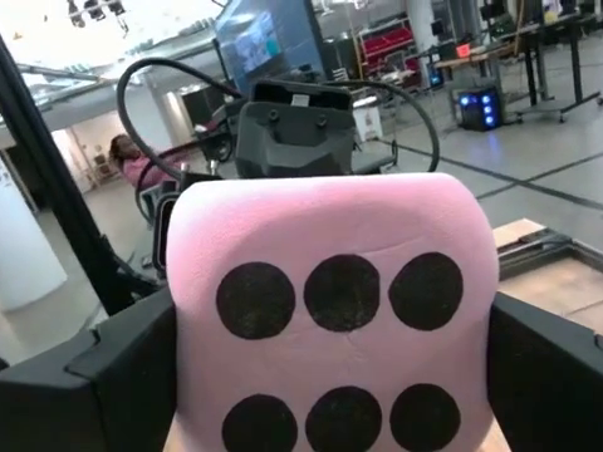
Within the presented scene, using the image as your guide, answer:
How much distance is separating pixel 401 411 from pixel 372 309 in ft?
0.077

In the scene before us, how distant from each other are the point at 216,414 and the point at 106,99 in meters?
5.681

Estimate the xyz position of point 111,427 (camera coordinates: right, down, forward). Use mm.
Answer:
(-31, 33, 65)

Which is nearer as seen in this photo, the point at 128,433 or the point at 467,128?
the point at 128,433

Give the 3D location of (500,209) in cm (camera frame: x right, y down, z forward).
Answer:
(145.1, -12.4, 300.9)

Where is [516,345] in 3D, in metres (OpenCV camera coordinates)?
(0.044, 0.024, 0.083)

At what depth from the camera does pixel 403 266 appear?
0.086 m

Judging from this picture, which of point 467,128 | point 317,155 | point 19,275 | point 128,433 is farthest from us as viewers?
point 467,128

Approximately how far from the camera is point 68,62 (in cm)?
470.4

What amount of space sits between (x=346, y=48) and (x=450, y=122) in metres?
1.777

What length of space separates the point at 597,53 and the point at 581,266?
7.001 meters

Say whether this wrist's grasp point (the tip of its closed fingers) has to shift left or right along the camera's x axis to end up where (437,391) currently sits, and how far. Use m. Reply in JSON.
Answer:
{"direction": "right", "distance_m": 0.021}

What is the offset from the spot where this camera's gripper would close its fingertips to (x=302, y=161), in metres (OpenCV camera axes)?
(-0.008, -0.046, 0.058)

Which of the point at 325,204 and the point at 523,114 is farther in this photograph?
the point at 523,114

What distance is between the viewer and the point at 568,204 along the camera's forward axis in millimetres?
2759

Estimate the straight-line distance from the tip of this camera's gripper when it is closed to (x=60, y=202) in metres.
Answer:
0.572

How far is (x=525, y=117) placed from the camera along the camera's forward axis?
4.970m

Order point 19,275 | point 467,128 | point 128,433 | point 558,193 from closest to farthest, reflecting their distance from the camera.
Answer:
point 128,433, point 558,193, point 19,275, point 467,128

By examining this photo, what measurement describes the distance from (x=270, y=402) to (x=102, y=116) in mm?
5717

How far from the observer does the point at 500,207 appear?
303.1 centimetres

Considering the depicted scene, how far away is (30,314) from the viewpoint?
3706 millimetres

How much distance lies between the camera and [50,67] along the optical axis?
15.295ft

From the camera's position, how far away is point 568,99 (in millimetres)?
4834

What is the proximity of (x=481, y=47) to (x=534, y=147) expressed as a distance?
1707mm

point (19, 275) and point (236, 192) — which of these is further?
point (19, 275)

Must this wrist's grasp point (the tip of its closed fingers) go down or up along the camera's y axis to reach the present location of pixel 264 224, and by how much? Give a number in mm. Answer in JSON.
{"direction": "up", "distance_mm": 20}

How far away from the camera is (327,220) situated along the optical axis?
8.4 centimetres
